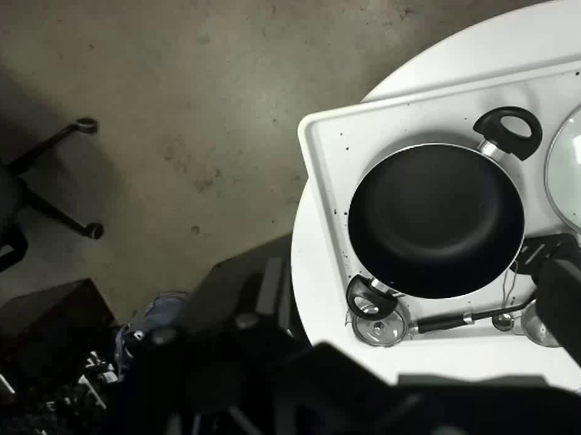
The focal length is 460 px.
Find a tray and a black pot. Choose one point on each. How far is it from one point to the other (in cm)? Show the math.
Tray: at (323, 167), depth ≈ 76.7 cm
Black pot: at (434, 223), depth ≈ 75.9 cm
Gap across the image ≈ 20.7 cm
Depth gap = 76.7 − 75.9 = 0.8 cm
Total distance = √(gap across the image² + depth gap²) = √(20.7² + 0.8²) = 20.7 cm
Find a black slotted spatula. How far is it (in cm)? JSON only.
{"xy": [558, 245], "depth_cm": 69.7}
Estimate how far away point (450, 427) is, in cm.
7.7
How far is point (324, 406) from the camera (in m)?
0.084
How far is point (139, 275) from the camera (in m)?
2.027
